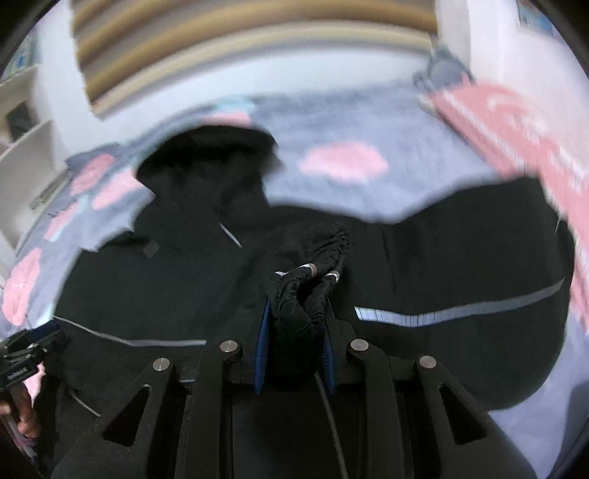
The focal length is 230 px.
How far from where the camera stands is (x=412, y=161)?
1.106ft

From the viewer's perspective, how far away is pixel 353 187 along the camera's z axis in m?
0.313

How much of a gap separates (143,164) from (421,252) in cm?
47.8

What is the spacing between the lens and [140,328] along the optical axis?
8.05 inches

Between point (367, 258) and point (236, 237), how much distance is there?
0.152m

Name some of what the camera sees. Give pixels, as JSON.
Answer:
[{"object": "gathered sleeve cuff", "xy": [324, 254]}, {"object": "pink pillow", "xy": [515, 122]}]

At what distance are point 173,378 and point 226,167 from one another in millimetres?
361

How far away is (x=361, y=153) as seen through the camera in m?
0.372

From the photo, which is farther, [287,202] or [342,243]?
[287,202]

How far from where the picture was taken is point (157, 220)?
0.300 m

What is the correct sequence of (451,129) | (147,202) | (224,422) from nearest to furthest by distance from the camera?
1. (224,422)
2. (147,202)
3. (451,129)

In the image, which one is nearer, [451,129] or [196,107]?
[451,129]

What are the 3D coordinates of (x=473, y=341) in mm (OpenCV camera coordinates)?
(140, 76, 123)

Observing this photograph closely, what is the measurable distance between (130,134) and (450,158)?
1.117 meters

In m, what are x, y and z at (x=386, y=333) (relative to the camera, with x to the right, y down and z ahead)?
(0.074, 0.071, 0.161)

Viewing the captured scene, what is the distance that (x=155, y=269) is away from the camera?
25.6cm

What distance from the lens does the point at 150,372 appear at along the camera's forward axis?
59 mm

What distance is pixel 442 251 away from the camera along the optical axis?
0.174 metres
